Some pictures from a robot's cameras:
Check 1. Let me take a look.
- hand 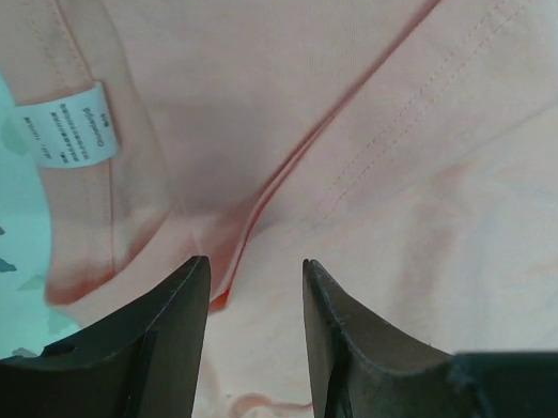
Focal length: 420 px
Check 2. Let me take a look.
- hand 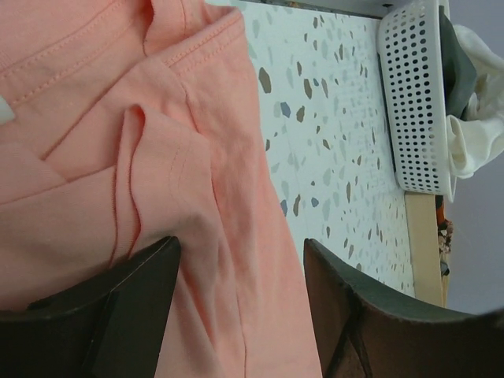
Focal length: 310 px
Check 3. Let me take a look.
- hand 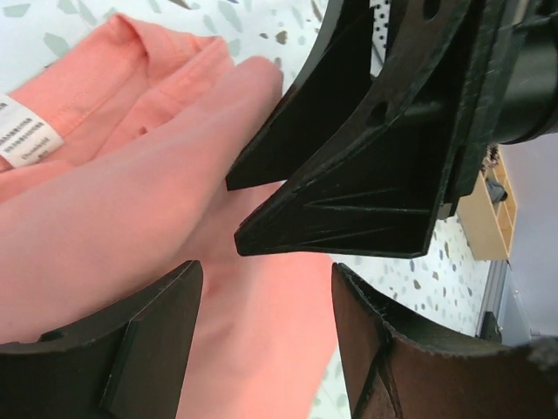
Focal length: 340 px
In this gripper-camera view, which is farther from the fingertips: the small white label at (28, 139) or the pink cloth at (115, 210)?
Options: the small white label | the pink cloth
the small white label

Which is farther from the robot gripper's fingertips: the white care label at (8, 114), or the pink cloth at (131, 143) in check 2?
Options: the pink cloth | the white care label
the white care label

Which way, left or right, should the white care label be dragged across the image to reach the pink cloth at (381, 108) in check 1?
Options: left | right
right

